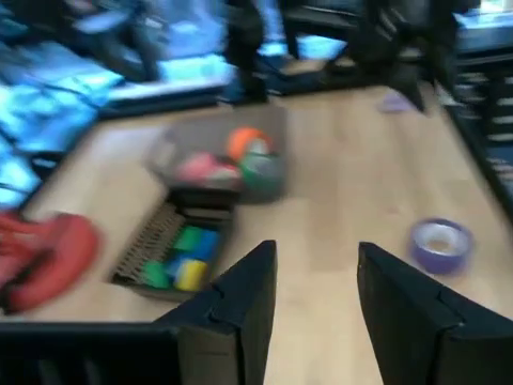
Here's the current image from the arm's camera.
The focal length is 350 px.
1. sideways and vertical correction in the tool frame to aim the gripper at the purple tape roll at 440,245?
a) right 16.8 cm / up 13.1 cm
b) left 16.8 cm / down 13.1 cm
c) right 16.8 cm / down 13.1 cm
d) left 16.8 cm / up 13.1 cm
c)
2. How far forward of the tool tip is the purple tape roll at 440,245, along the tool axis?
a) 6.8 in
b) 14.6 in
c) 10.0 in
c)
